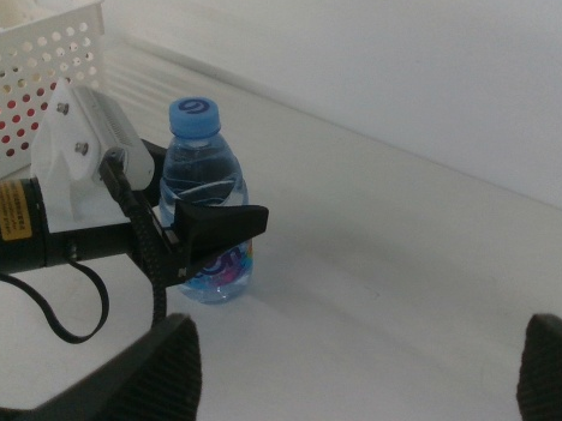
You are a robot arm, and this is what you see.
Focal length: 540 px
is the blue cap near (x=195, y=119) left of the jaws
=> Yes.
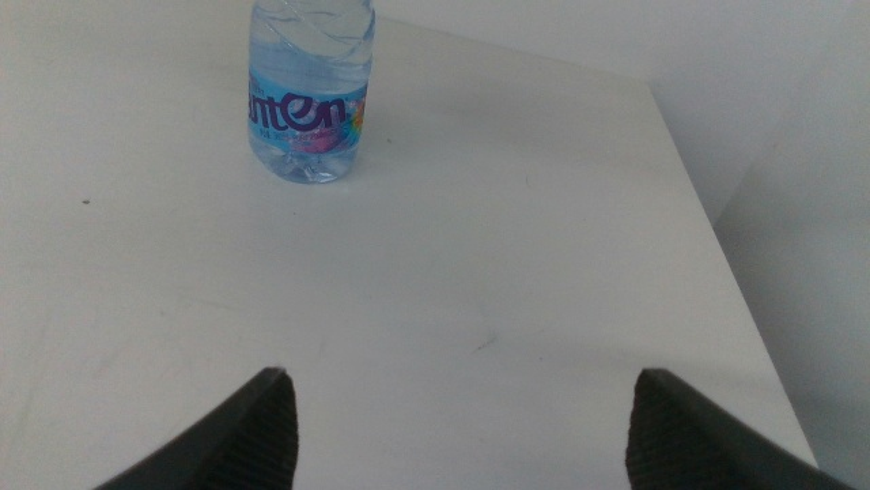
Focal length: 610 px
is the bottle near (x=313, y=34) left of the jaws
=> Yes.
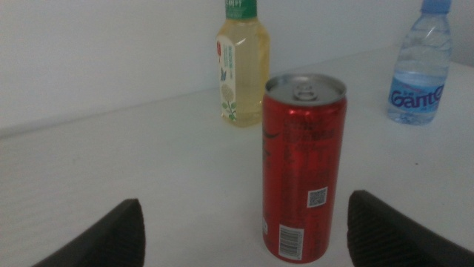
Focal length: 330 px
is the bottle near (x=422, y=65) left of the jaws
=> No.
